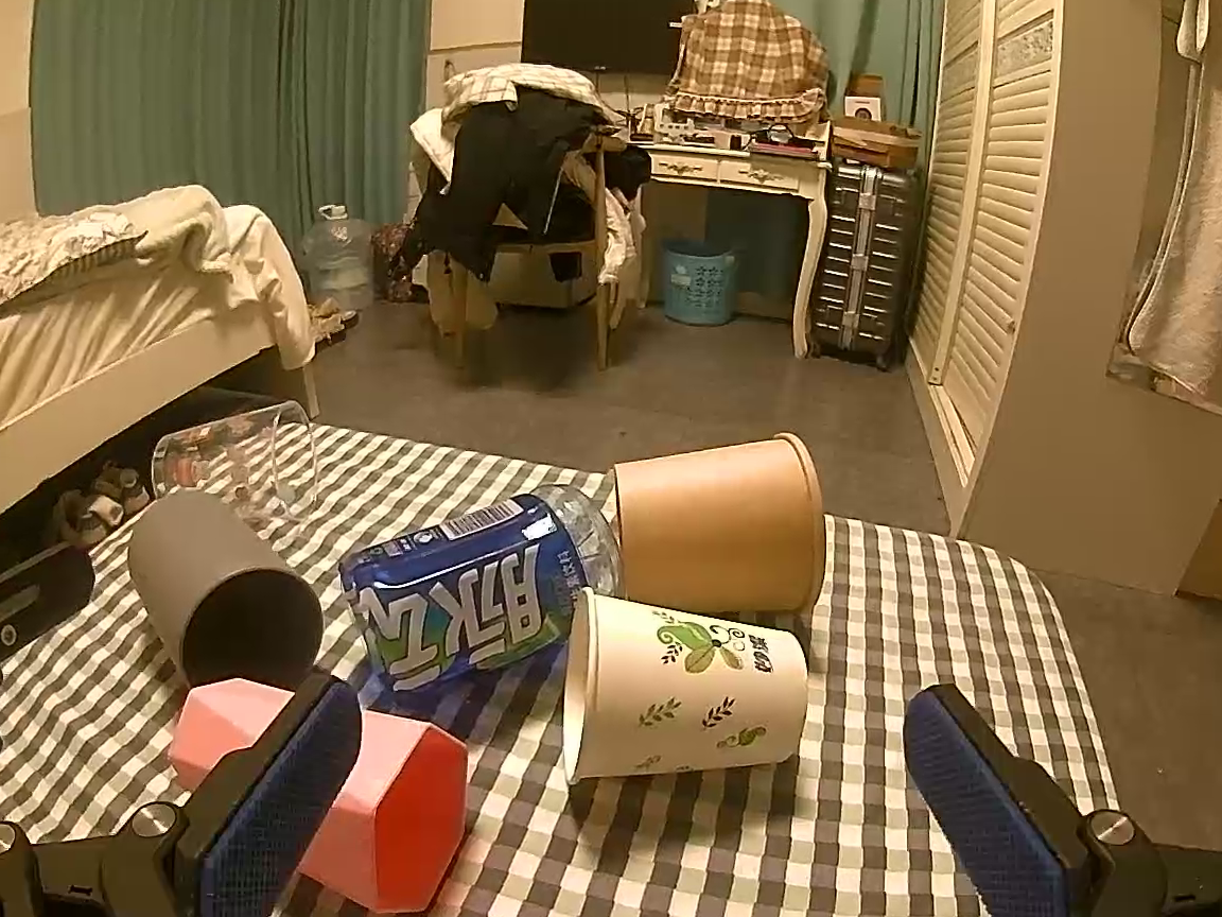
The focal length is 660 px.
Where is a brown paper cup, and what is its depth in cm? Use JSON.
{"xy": [720, 531], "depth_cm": 28.5}
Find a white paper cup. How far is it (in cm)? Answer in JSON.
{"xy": [662, 689], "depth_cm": 21.0}
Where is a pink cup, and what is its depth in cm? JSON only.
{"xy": [384, 847], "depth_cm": 15.7}
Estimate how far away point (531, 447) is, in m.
1.584
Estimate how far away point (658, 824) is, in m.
0.224
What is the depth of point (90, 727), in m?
0.212
